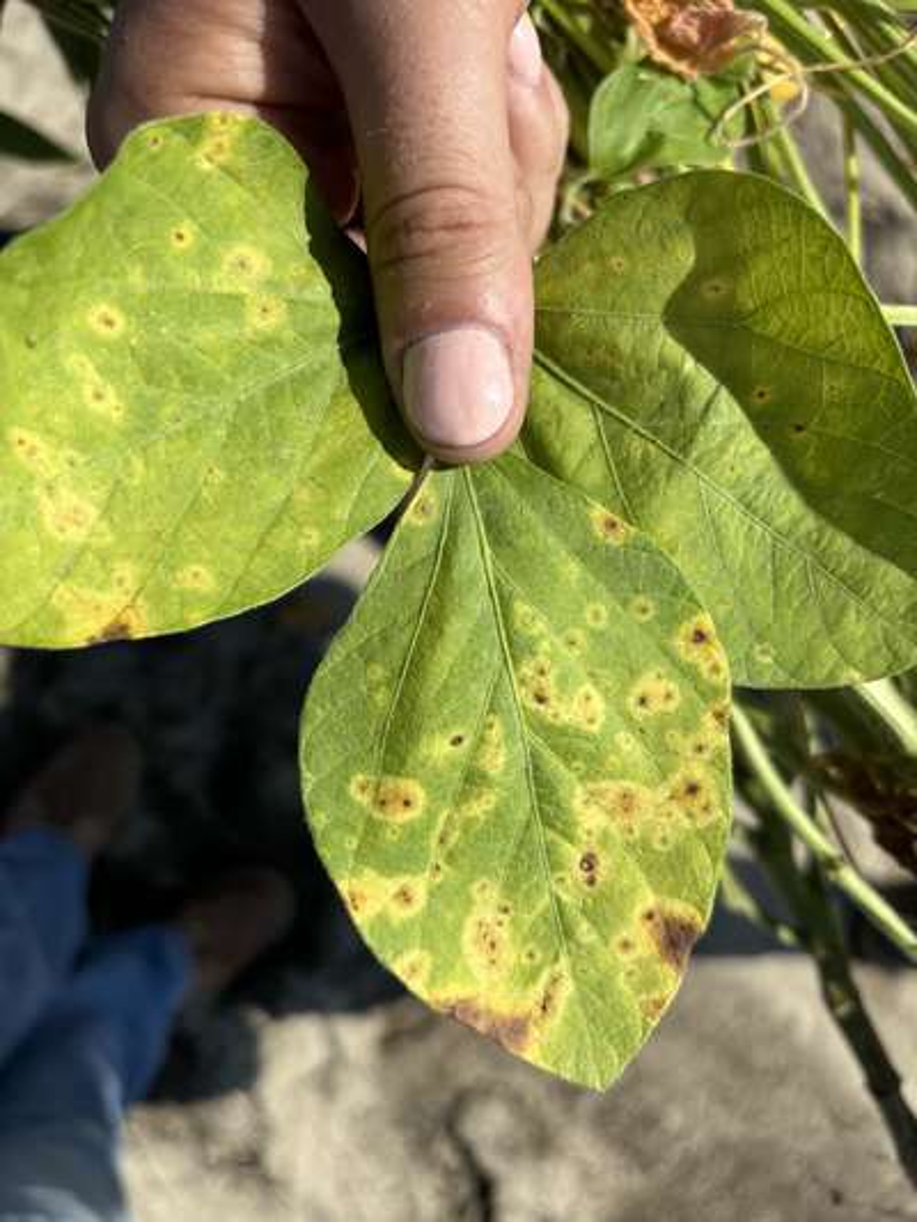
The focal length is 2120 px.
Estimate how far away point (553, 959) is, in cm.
27.7
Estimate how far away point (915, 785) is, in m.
0.34
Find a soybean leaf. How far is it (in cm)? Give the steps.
Location: (523, 769)
Edges: (491, 466), (565, 1076)
Apparent size = sqrt((565 - 491)^2 + (1076 - 466)^2) = 614 px
Real size: about 8.0 cm
Depth = focal length * real size / apparent size = 2120 * 8.0 / 614 = 27.6 cm
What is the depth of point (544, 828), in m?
0.28
